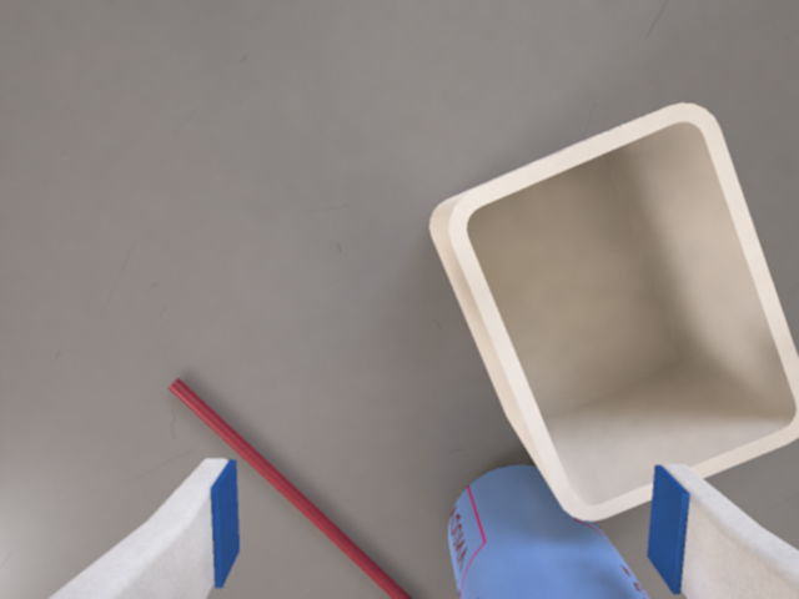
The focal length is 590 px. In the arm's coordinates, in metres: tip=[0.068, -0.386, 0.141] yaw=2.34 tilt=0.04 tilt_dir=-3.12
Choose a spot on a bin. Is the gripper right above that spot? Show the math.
Bin: pixel (624, 310)
Going straight down, the gripper lands at: (422, 398)
Error right in the picture: about 0.074 m
Error up in the picture: about 0.034 m
Picture right, in the arm's axes = (cos(yaw), sin(yaw)) = (cos(2.34), sin(2.34)) = (-0.696, 0.718)
Picture up, in the arm's axes = (-sin(yaw), cos(yaw)) = (-0.718, -0.696)
Move = error right * picture right + error up * picture up = 0.074 * (-0.696, 0.718) + 0.034 * (-0.718, -0.696) = (-0.076, 0.029) m
Goal = tip + move = (0.068, -0.386) + (-0.076, 0.029) = (-0.008, -0.357) m
Length of the move = sqrt((-0.076)^2 + 0.029^2) = 0.081 m
Lined up (within 0.02 m)? 0.081 >= 0.02, so no
